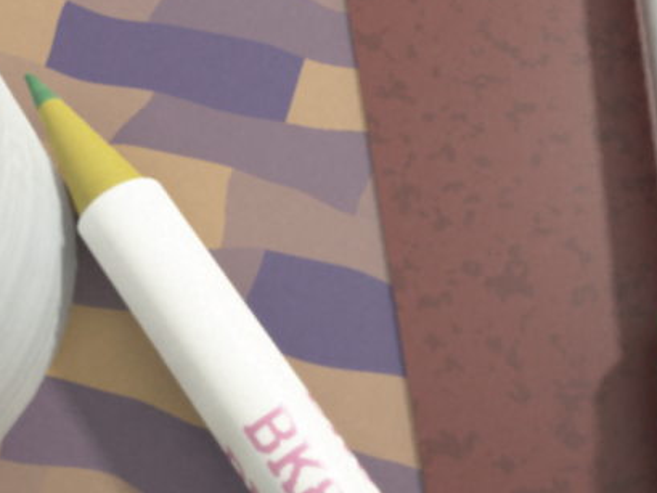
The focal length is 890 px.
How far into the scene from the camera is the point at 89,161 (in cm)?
13.2

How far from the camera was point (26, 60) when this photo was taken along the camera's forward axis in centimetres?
15.3

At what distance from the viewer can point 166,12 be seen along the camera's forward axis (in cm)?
15.7

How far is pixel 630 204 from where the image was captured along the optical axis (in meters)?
0.141

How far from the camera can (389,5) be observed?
0.512 feet

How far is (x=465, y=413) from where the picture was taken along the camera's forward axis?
128mm

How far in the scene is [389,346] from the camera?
0.133m

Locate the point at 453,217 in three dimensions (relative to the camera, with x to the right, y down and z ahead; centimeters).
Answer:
(2.0, -0.5, 14.0)

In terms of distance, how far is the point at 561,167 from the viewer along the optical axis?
0.470 feet
